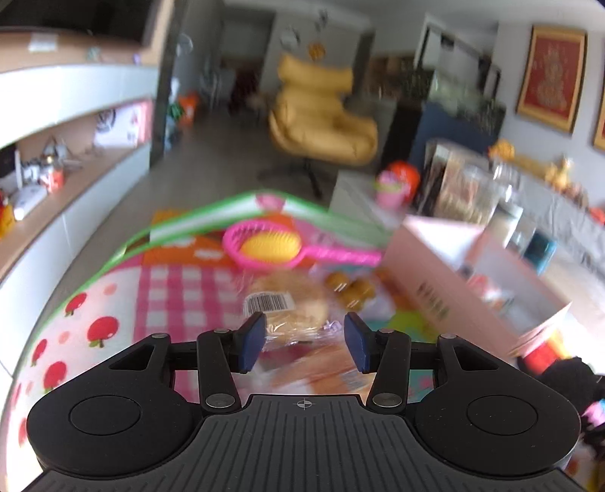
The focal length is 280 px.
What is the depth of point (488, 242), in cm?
38.2
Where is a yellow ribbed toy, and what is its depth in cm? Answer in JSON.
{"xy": [272, 246], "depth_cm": 26.4}
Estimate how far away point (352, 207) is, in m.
0.963
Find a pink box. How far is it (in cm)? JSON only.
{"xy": [425, 253], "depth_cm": 27.8}
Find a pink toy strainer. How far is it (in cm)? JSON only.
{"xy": [240, 231], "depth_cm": 28.6}
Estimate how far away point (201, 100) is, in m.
3.914
